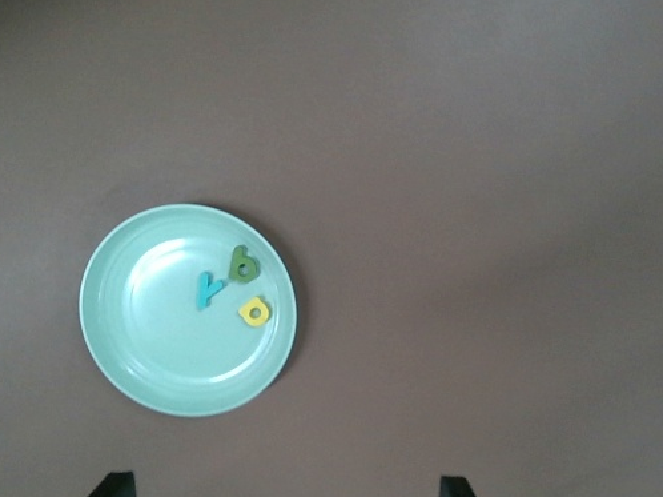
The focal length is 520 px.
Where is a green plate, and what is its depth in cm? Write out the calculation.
Position in the image: (192, 347)
Opposite edges: (80, 310), (296, 310)
Size in pixels = 296 - 80 = 216 px
Physical size ≈ 19.7 cm
Distance from the camera = focal length * physical size / size in pixels = 520 * 19.7 / 216 = 47.4 cm
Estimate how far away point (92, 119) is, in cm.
45.8
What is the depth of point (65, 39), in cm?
44.5
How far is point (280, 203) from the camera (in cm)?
47.3
